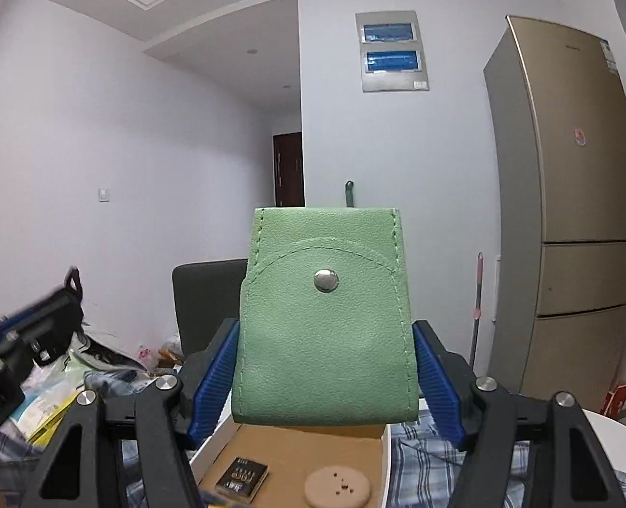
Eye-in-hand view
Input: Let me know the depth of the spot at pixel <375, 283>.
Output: 0.118 m
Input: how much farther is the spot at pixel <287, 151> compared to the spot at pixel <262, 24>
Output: 2.521 m
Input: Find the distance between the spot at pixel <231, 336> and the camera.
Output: 0.104 m
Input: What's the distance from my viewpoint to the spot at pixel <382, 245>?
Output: 0.127 m
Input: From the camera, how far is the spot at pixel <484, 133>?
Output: 1.155 m
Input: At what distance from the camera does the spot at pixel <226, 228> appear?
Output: 3.058 m
